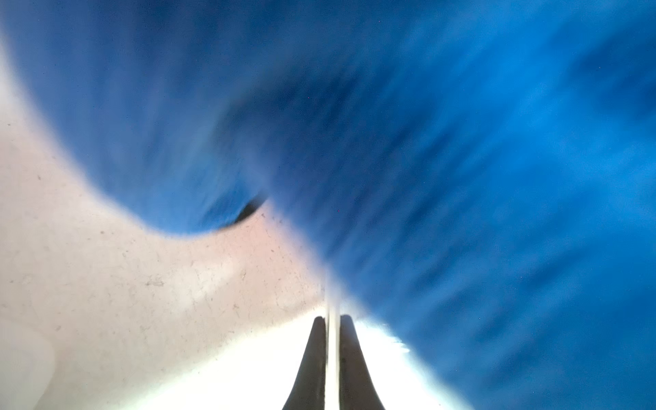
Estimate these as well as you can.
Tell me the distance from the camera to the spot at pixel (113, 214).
11.7 cm
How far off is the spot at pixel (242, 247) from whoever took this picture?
13.5 cm
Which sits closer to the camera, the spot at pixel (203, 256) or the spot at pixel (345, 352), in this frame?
the spot at pixel (345, 352)
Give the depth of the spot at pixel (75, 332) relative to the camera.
10.6 cm
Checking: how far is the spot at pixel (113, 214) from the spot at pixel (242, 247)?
6.4 cm
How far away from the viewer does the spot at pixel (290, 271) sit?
14.2 cm
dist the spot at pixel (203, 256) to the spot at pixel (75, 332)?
6.0 cm
